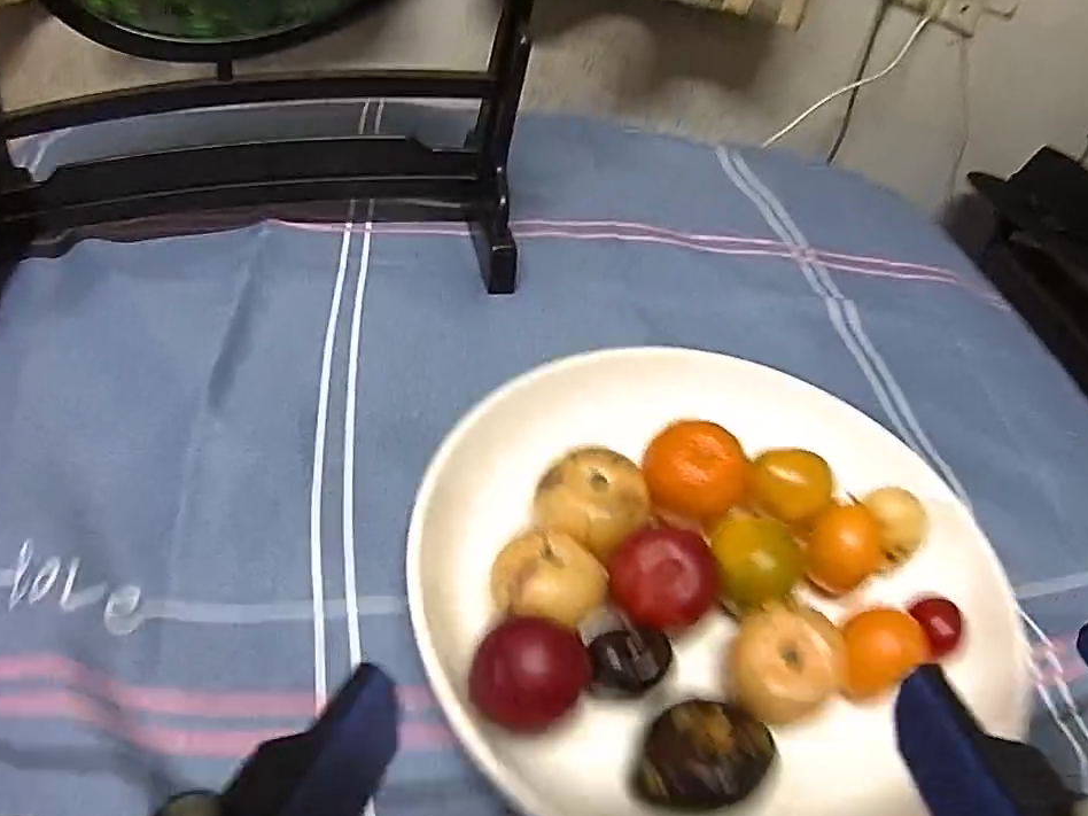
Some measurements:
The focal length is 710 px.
1. Planning a pinch grasp: is the dark fruit at (531, 668) narrower than the 2 centimetres finger gap? Reply YES or NO.
NO
2. What's the depth to the dark fruit at (531, 668)?
19.8 centimetres
